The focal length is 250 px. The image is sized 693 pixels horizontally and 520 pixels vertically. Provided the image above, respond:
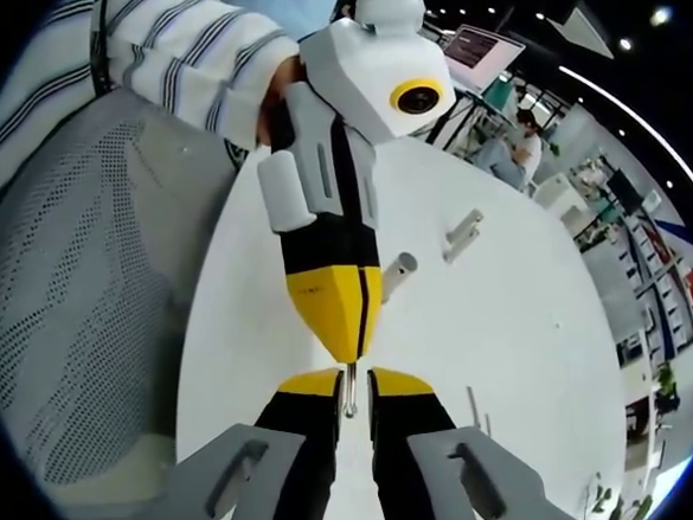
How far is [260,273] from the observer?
0.227 m

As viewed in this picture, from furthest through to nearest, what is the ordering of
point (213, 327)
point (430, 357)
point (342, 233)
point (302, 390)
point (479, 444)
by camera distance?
point (430, 357)
point (213, 327)
point (342, 233)
point (302, 390)
point (479, 444)

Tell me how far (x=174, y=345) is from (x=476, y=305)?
1.149 ft

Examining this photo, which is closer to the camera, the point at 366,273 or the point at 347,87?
the point at 347,87

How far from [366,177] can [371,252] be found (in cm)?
4.7

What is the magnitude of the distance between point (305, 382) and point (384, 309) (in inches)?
6.71

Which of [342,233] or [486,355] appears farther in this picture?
[486,355]

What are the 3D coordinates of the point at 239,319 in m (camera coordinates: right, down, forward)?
(-0.091, 0.050, 0.196)

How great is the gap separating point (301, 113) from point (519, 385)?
1.240ft

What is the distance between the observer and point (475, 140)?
227.9 centimetres

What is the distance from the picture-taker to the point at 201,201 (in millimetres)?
237

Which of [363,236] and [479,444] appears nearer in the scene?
[479,444]

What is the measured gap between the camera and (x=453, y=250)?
315 mm

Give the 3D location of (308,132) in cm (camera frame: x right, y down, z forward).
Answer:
(-1.6, -5.4, 9.5)

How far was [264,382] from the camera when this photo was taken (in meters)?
0.175

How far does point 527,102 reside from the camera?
323.0 cm

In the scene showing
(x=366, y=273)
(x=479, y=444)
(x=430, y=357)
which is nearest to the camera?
(x=479, y=444)

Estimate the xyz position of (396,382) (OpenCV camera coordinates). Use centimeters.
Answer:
(2.0, 4.9, 9.1)

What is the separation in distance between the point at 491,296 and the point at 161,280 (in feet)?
1.329

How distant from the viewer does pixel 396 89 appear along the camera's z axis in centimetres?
9.6

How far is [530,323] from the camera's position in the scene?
32.3cm

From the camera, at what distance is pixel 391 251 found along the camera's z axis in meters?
0.300

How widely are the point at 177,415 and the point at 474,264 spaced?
0.407m
